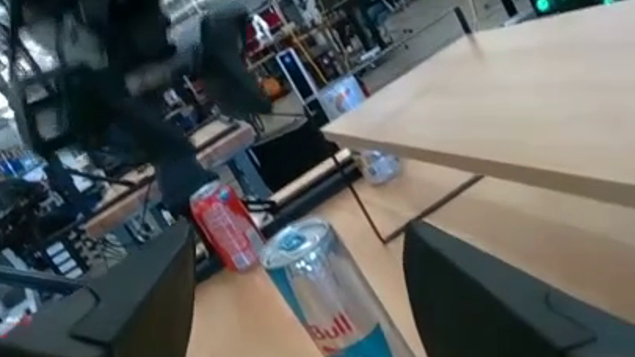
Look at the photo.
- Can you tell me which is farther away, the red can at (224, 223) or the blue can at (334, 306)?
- Of the two, the red can at (224, 223) and the blue can at (334, 306), the farther is the red can.
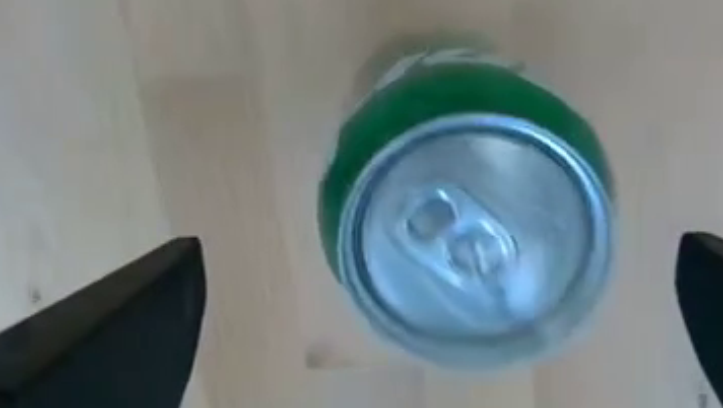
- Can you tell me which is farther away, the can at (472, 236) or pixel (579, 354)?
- Of the two, the can at (472, 236) and pixel (579, 354), the farther is pixel (579, 354).
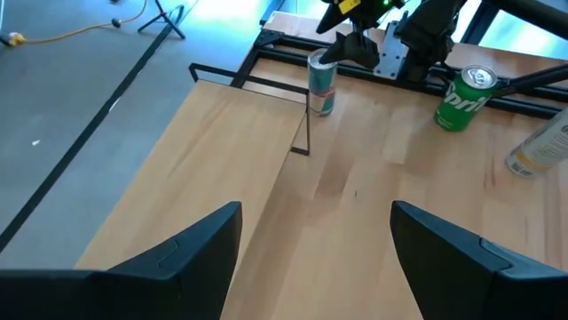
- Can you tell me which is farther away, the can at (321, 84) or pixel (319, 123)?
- Of the two, the can at (321, 84) and pixel (319, 123), the farther is pixel (319, 123).
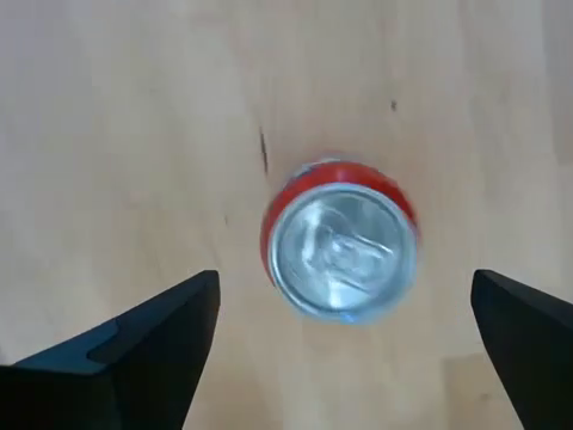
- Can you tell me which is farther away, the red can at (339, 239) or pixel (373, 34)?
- Of the two, the red can at (339, 239) and pixel (373, 34), the farther is pixel (373, 34).
